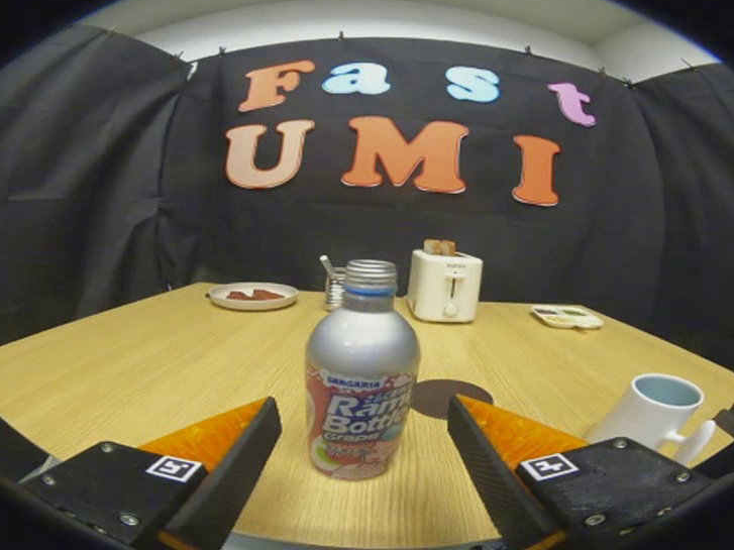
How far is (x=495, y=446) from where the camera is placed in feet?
0.317

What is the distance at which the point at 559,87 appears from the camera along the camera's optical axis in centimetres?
68.9

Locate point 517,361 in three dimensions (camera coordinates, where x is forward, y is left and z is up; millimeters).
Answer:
(403, -206, -133)

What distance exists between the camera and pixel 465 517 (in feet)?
0.468

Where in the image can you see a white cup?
[655, 412]

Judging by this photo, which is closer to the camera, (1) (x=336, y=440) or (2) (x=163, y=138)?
(1) (x=336, y=440)

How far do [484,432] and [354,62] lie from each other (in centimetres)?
101.5

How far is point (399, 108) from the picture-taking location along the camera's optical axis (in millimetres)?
768

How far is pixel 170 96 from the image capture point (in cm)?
79.0

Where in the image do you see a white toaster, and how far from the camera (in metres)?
(444, 285), 0.597 metres

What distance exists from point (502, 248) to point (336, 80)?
692 millimetres

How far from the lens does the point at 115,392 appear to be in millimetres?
247

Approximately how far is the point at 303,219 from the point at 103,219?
598 mm

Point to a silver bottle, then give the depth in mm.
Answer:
(361,372), 161 mm

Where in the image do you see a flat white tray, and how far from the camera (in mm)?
[565,316], 611 mm

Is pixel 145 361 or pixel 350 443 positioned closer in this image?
pixel 350 443

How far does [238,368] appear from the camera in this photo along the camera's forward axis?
351 mm

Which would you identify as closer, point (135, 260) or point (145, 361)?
point (145, 361)

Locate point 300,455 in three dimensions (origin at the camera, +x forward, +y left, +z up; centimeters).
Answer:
(20.6, 4.8, -15.2)

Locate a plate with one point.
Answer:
(252, 296)

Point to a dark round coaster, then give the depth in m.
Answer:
(435, 396), 0.311 m

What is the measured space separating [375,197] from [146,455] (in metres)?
0.803

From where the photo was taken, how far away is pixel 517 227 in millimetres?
760
